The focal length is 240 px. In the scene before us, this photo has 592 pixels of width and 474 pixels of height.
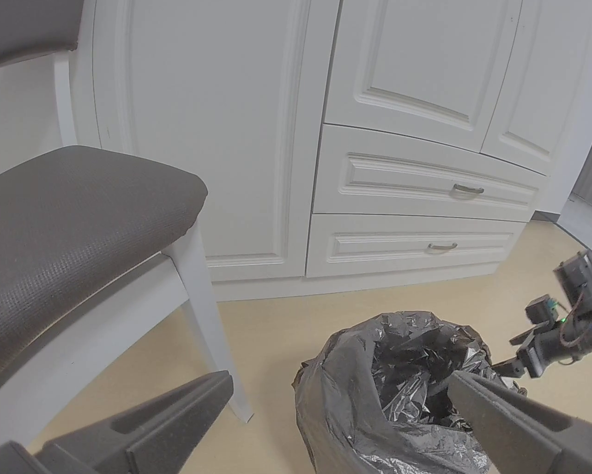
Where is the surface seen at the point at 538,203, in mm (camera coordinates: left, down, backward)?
(-831, -143, -569)

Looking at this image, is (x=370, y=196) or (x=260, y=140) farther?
(x=370, y=196)

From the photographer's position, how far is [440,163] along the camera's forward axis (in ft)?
1.538

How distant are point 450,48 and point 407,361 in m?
0.565

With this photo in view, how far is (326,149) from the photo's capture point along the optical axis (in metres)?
0.433

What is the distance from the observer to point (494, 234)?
0.622 m

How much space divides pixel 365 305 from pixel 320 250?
0.223 m

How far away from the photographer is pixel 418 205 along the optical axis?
0.527 m

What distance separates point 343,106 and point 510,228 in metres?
0.709

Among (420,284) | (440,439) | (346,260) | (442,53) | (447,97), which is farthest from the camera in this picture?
(420,284)

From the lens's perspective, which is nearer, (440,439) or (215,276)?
(440,439)

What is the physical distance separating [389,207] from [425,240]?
0.571ft

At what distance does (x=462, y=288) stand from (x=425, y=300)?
0.189 metres

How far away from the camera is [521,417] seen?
0.108ft

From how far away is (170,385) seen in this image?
0.432m

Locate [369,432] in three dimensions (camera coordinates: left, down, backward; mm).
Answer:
(-59, 175, -165)

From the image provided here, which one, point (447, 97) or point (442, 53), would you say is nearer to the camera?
point (442, 53)

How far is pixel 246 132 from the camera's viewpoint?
0.402m

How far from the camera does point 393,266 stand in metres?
0.634

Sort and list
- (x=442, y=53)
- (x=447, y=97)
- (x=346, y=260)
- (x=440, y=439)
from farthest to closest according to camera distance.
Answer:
1. (x=346, y=260)
2. (x=447, y=97)
3. (x=442, y=53)
4. (x=440, y=439)

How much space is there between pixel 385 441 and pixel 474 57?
65.0 cm

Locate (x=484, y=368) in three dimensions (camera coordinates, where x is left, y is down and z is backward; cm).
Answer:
(-23.9, 17.1, -22.1)

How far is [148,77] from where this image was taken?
0.326m
